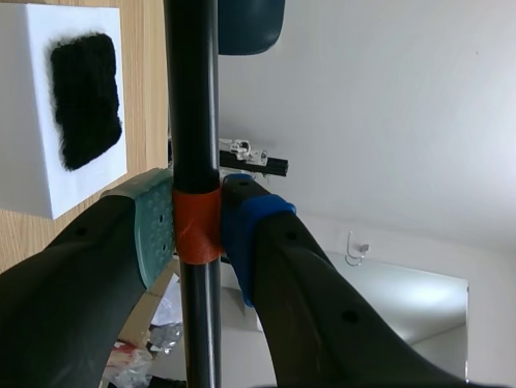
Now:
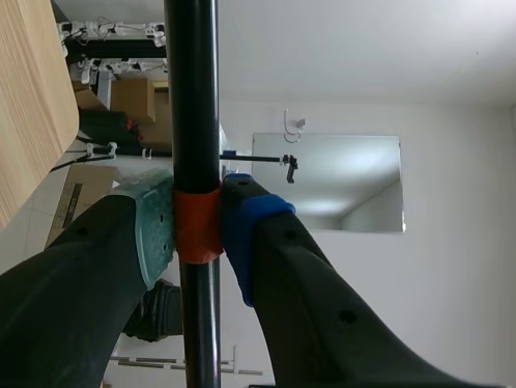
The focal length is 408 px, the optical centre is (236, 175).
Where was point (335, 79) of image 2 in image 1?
[403, 210]
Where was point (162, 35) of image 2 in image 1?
[244, 151]
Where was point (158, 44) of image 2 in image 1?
[240, 157]
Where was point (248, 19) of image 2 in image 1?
[324, 146]
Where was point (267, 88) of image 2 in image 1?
[335, 208]
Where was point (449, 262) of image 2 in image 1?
out of view
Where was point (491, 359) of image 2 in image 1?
out of view
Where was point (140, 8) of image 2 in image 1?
[228, 125]
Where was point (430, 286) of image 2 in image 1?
out of view
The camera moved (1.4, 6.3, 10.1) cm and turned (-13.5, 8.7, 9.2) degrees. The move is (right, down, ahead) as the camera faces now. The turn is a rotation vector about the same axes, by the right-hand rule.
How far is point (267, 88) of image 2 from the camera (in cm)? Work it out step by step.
Match in image 1: (335, 208)
Lens distortion: small
With the camera's turn undone = (335, 208) rotated by (13.5, -8.7, -9.2) degrees = (268, 101)
Disparity in y = 101 - 88 = 13 px
Pixels from centre = 101 - 175 = -74 px
Depth = (focal length · move down - pixels from centre · move ahead) / disparity = (408 · 6.3 - (-74) · 10.1) / 13 = (2570.4 - (-747.4)) / 13 = 3317.8 / 13 = 255.2 cm
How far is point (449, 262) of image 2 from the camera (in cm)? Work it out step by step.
Match in image 1: out of view, so can't triangulate
Depth ≈ 238.0 cm
